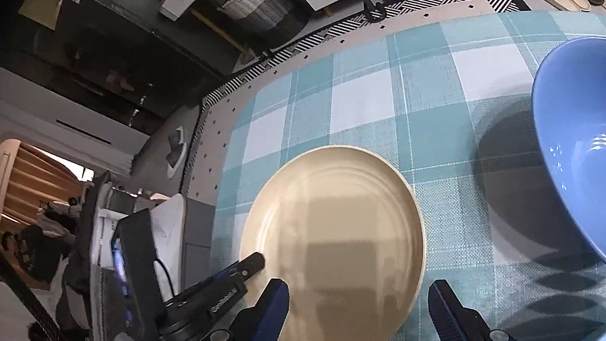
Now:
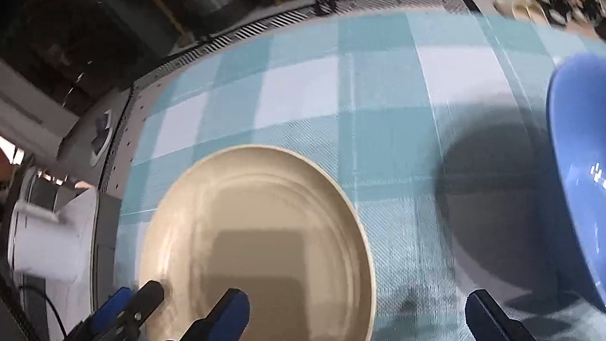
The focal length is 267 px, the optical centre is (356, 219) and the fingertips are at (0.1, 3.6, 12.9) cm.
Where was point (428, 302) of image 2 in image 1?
[470, 258]
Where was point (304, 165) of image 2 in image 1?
[373, 158]
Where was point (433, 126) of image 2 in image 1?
[468, 118]
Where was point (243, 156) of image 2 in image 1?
[325, 154]
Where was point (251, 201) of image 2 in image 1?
[333, 189]
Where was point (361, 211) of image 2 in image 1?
[417, 190]
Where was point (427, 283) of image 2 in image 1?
[470, 242]
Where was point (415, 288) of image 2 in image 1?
[460, 247]
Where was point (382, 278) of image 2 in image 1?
[435, 240]
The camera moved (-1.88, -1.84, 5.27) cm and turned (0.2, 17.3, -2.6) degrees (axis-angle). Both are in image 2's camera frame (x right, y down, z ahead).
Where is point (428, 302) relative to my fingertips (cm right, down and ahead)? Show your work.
In image 1: (470, 258)
Lens distortion: too large to triangulate
Depth by eye ~ 15.6 cm
Right of the camera ~ 4.4 cm
Down from the camera ~ 5.2 cm
From the fingertips = (right, down, depth) - fingertips = (4.4, 5.2, 15.6) - (0.1, 3.6, 12.9) = (4.3, 1.6, 2.7) cm
If I closed now, would that point be between the fingertips? no
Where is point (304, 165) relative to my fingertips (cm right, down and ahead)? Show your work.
In image 1: (373, 158)
Lens distortion: too large to triangulate
Depth by eye ~ 17.0 cm
Right of the camera = (x - centre x) * depth / focal length = (304 - 356) * 17.0 / 267 = -3.3 cm
Down from the camera = (y - centre y) * depth / focal length = (165 - 219) * 17.0 / 267 = -3.4 cm
From the fingertips = (right, down, depth) - fingertips = (-3.3, -3.4, 17.0) - (0.1, 3.6, 12.9) = (-3.4, -7.0, 4.1) cm
If I closed now, would that point be between the fingertips? no
